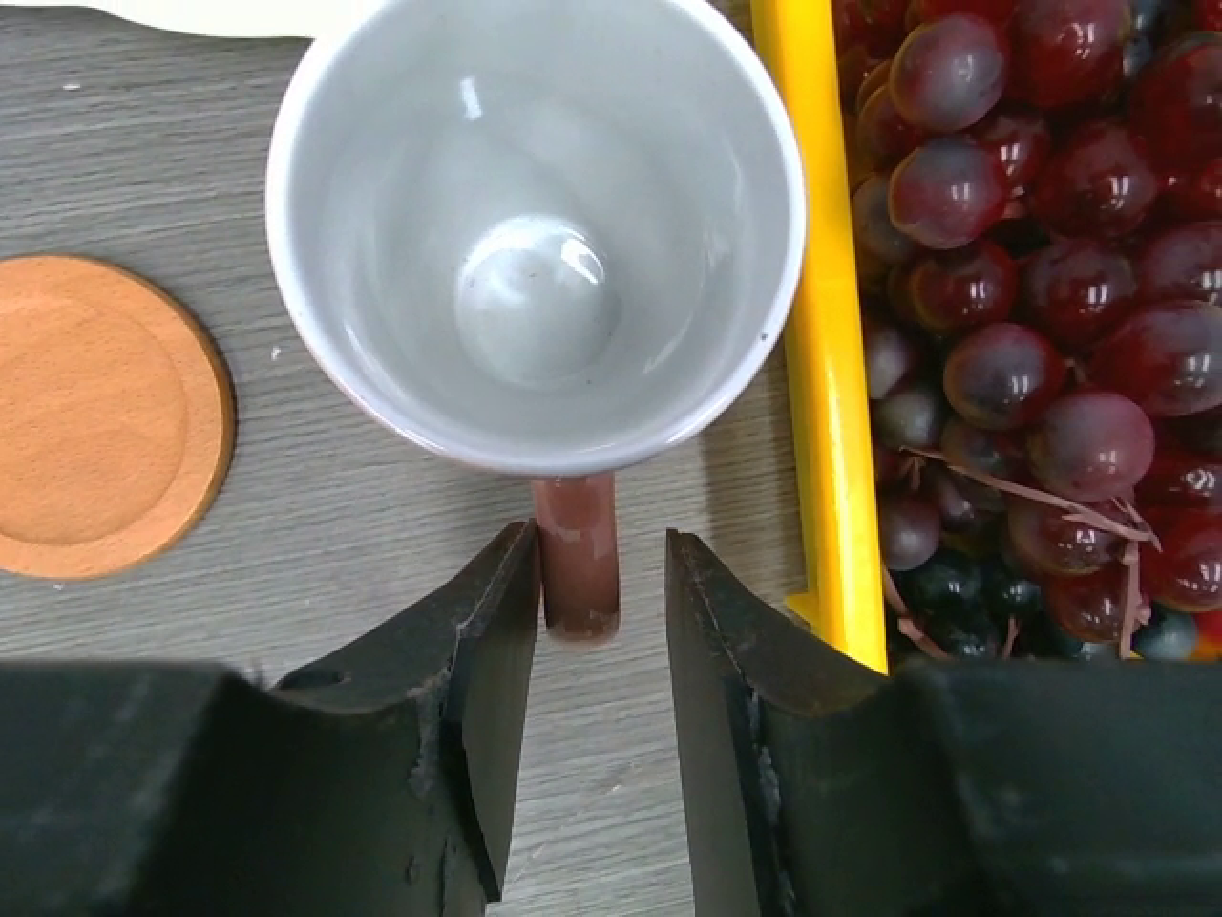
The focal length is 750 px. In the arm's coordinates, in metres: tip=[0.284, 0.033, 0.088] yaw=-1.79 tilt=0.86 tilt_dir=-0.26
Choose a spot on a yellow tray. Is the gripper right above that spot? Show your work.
Yellow tray: pixel (842, 600)
Going straight down, the gripper lands at: (600, 548)
Offset right in the image ≈ 0.055 m
Offset up in the image ≈ -0.014 m
Image right, in the arm's axes = (cos(yaw), sin(yaw)) = (cos(-1.79), sin(-1.79)) = (-0.217, -0.976)
Image up, in the arm's axes = (-sin(yaw), cos(yaw)) = (0.976, -0.217)
Move = offset right × image right + offset up × image up = 0.055 × (-0.217, -0.976) + (-0.014) × (0.976, -0.217) = (-0.026, -0.051) m
Target = tip + move = (0.284, 0.033) + (-0.026, -0.051) = (0.258, -0.018) m
Distance to move = √((-0.026)² + (-0.051)²) = 0.057 m
Lined up (within 0.02 m)? 0.057 ≥ 0.02, so no
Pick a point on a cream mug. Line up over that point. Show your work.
Cream mug: pixel (537, 201)
Going straight down, the gripper lands at: (600, 548)
Offset right in the image ≈ -0.013 m
Offset up in the image ≈ 0.067 m
Image right, in the arm's axes = (cos(yaw), sin(yaw)) = (cos(-1.79), sin(-1.79)) = (-0.217, -0.976)
Image up, in the arm's axes = (-sin(yaw), cos(yaw)) = (0.976, -0.217)
Move = offset right × image right + offset up × image up = -0.013 × (-0.217, -0.976) + 0.067 × (0.976, -0.217) = (0.068, -0.002) m
Target = tip + move = (0.284, 0.033) + (0.068, -0.002) = (0.352, 0.031) m
Distance to move = √(0.068² + (-0.002)²) = 0.068 m
Lined up before moving (within 0.02 m)? 0.068 ≥ 0.02, so no
